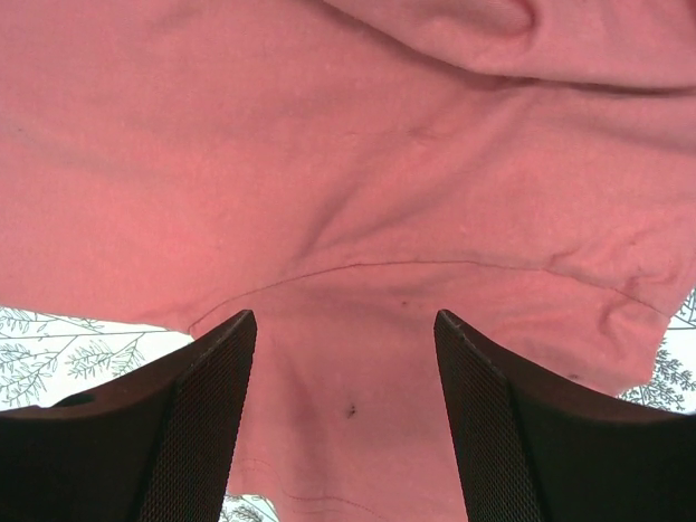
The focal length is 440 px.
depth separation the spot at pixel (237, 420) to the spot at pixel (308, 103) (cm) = 7.3
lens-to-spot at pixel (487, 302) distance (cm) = 20.4
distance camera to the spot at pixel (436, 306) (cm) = 20.7
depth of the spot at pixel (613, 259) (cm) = 19.3
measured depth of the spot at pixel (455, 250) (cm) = 20.2
